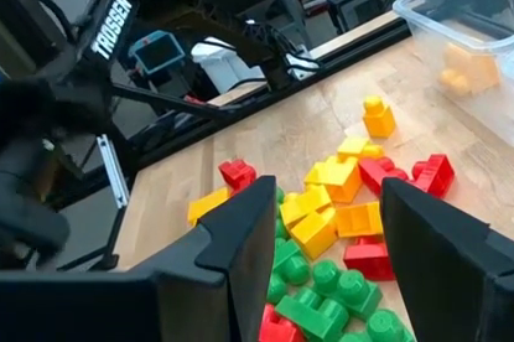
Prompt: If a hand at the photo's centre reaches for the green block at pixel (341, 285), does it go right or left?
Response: right

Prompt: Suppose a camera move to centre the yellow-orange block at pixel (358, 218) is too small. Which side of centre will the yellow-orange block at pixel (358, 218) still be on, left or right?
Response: right

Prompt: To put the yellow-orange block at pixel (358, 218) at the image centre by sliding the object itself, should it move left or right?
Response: left

